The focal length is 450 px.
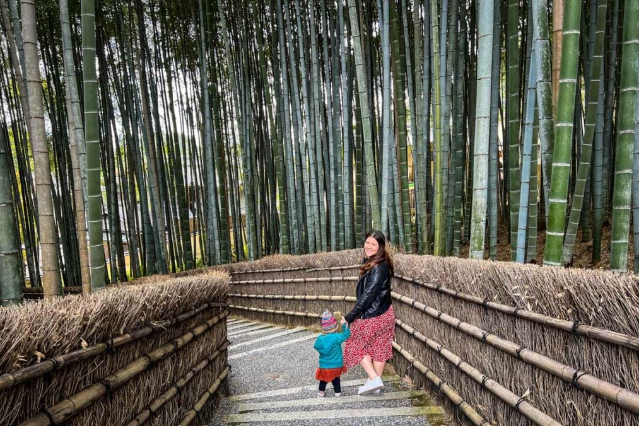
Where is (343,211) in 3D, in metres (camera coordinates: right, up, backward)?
(0.25, 0.02, -4.68)

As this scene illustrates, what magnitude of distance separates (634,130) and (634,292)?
1382mm

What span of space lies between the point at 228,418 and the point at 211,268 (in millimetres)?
3163

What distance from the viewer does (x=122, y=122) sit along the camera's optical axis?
5.48m

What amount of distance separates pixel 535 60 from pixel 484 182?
2.13 ft

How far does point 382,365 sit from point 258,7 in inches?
174

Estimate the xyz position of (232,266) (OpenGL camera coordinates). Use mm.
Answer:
(-976, -598, -5046)

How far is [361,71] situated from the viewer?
3.35m

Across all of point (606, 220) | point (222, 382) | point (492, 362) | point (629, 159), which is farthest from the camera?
point (606, 220)

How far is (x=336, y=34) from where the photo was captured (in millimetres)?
4308

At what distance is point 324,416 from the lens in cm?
205

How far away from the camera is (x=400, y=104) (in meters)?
3.81

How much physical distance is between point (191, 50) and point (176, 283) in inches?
198

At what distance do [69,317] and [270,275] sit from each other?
3.30 meters

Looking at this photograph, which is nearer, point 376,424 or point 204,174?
point 376,424

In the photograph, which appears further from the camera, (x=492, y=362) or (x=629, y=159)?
(x=629, y=159)

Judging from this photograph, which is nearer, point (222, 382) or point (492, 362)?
point (492, 362)

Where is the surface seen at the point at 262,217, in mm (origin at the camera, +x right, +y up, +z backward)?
(-821, -60, -6516)

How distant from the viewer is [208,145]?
17.7 feet

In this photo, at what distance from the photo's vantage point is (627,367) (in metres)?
0.98

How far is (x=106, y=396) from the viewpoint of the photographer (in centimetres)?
131

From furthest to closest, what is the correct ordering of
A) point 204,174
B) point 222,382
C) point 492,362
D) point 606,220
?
point 204,174 > point 606,220 > point 222,382 > point 492,362

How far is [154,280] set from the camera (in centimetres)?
291
